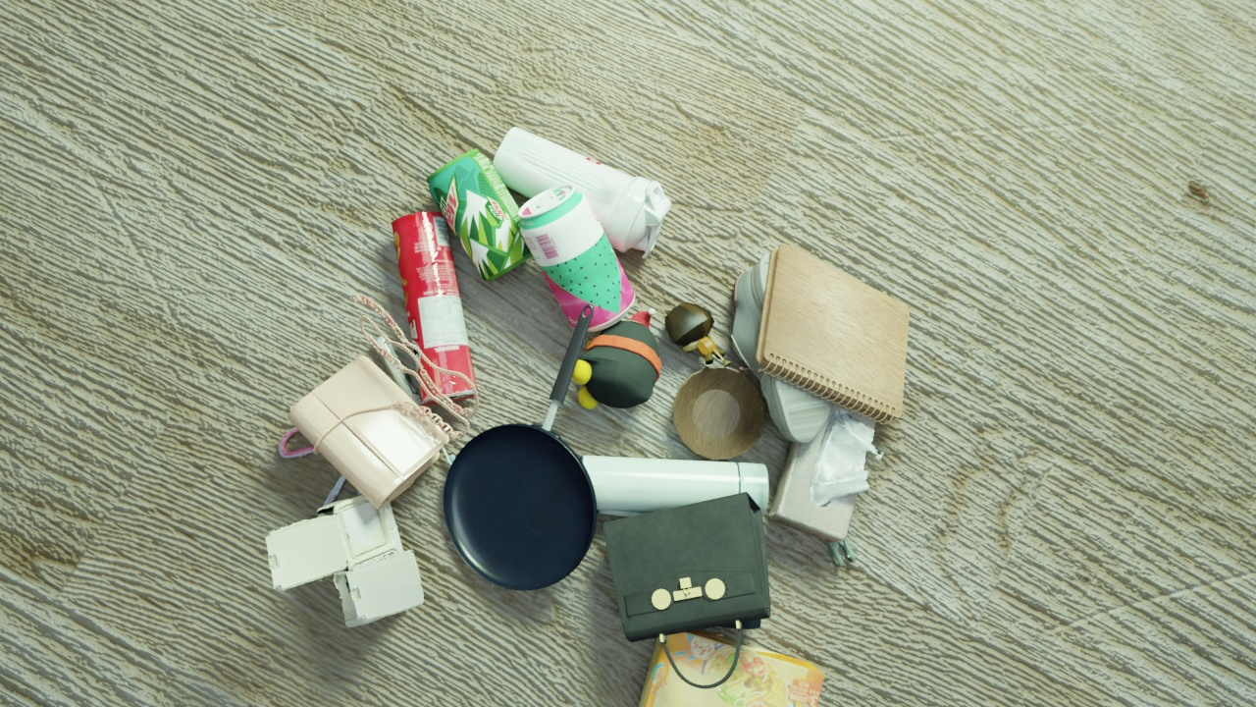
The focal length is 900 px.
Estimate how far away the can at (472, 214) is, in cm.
109.9
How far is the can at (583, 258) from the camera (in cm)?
107.7
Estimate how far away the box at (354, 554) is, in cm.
99.3
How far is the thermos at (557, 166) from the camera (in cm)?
112.2
